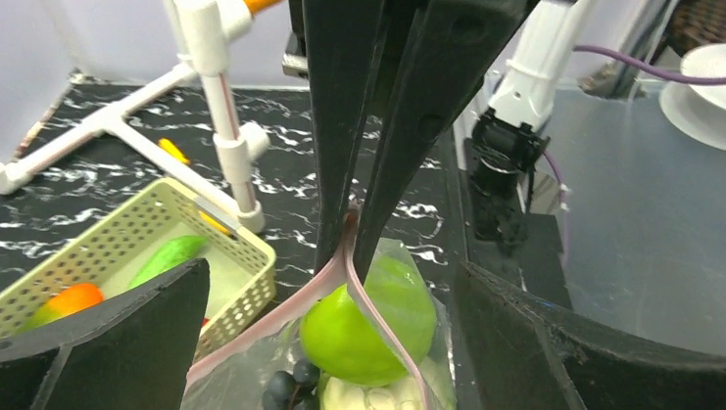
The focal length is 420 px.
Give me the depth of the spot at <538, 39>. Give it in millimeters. It's about 460 mm away.
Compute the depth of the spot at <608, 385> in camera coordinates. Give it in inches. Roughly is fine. That's 3 in.
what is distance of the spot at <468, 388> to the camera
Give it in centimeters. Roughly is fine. I'd say 47 cm.
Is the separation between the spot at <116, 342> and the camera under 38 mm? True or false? False
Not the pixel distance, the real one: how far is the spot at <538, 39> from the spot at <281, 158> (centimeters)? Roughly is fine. Approximately 40 cm.
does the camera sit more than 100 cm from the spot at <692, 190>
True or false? False
